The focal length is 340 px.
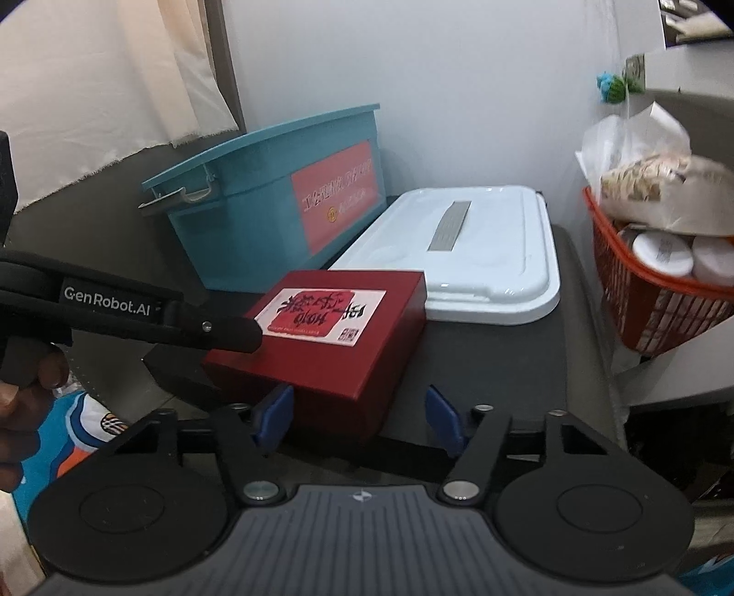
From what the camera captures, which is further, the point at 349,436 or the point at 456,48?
the point at 456,48

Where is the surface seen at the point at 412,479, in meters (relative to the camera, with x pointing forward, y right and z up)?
(0.184, 0.029, -0.100)

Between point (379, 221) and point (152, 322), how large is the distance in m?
0.302

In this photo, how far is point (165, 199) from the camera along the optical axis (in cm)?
24.4

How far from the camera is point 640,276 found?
0.547 feet

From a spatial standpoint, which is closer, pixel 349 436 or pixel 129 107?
pixel 349 436

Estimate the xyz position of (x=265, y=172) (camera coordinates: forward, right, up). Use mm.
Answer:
(252, -79, 112)

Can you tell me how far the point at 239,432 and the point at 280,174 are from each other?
239 mm

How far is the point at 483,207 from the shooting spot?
355 mm

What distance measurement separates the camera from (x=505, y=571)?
3.5 cm

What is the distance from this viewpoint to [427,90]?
0.402m

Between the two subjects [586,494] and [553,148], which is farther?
[553,148]

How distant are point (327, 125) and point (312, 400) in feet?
0.882

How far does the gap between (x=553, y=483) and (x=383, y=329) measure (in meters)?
0.131

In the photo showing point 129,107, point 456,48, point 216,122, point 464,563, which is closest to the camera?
point 464,563

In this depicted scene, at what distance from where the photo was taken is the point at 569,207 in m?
0.410

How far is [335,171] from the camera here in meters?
0.332

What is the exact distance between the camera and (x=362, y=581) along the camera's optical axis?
0.036 metres

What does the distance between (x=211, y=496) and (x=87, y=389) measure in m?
0.309

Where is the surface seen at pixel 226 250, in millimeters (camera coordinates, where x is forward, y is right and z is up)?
(310, -132, 59)

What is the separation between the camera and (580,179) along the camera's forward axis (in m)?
0.379

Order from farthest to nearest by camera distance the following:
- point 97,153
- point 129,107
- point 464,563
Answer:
point 129,107 > point 97,153 > point 464,563

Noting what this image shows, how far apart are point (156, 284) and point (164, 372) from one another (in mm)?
123
